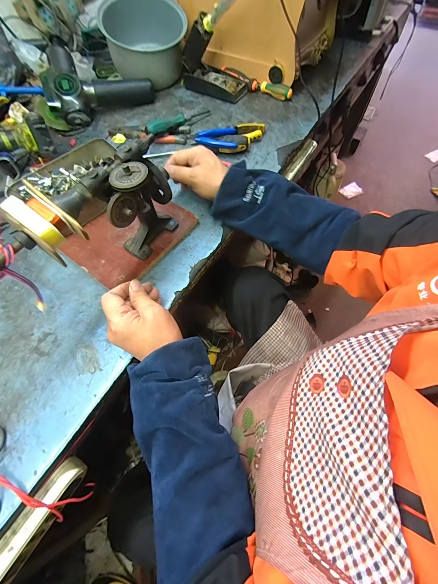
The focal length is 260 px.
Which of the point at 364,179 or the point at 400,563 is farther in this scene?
the point at 364,179

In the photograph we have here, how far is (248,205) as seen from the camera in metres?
0.429

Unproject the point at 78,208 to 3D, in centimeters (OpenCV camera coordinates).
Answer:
(-16.5, -9.8, 30.0)

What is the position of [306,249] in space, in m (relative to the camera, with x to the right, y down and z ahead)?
(0.143, -0.070, 0.422)

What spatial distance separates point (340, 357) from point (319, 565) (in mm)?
134

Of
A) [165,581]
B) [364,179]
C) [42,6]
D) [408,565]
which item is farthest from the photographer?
[364,179]

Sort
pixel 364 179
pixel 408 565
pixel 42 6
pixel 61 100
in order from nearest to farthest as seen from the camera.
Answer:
pixel 408 565, pixel 61 100, pixel 42 6, pixel 364 179

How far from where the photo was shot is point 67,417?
0.344 m

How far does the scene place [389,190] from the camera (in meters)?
1.595

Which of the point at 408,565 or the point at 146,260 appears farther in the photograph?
the point at 146,260

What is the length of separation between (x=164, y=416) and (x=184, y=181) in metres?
0.377

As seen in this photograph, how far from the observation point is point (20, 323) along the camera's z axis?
1.347ft

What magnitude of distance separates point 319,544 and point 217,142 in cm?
61.2

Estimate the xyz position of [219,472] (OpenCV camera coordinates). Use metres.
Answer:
(0.001, 0.197, 0.279)

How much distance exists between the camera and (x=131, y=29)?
0.734m

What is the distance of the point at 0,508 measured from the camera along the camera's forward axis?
0.999 ft

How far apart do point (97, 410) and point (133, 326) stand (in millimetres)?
152

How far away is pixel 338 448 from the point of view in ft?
0.590

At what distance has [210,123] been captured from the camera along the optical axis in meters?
0.634

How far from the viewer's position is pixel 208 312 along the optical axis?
1069 mm

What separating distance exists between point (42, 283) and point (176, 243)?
0.240m

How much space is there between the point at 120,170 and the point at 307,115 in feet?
1.751
